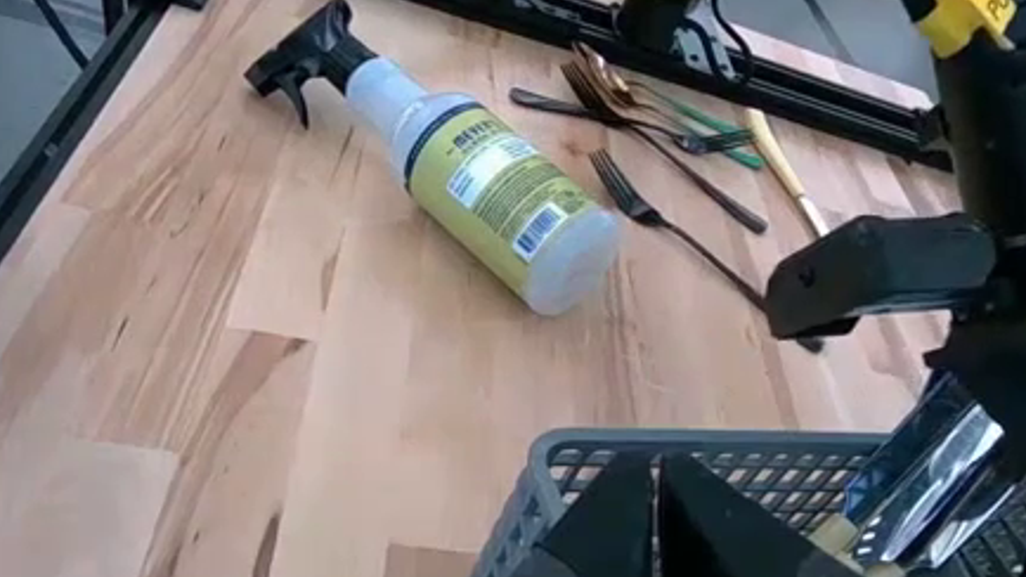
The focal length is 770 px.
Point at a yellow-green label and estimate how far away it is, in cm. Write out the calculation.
Location: (483, 169)
Endpoints: (453, 235), (531, 146)
Span in the image = sqrt((531 - 453)**2 + (235 - 146)**2) = 118 px
Physical span ~ 6.4 cm
Distance = focal length * physical span / span in the image = 770 * 6.4 / 118 = 41.8 cm
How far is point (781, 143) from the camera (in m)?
0.697
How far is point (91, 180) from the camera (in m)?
0.388
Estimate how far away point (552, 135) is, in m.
0.567
